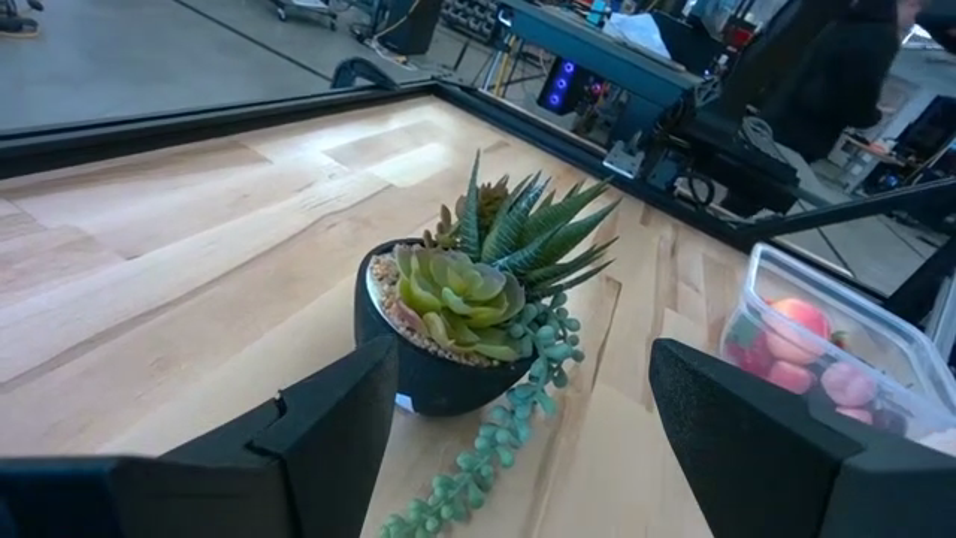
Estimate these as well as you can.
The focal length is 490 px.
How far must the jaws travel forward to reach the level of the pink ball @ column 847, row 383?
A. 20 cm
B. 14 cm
A. 20 cm

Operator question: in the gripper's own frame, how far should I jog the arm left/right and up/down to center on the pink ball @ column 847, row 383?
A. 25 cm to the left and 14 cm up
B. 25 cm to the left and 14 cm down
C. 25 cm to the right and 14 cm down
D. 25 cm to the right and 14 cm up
C. 25 cm to the right and 14 cm down

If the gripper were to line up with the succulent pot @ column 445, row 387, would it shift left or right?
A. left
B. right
A. left

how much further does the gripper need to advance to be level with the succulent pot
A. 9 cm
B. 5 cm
A. 9 cm

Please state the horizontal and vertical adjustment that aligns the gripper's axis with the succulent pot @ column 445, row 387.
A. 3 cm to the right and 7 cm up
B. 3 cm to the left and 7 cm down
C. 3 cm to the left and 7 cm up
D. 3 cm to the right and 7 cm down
B. 3 cm to the left and 7 cm down

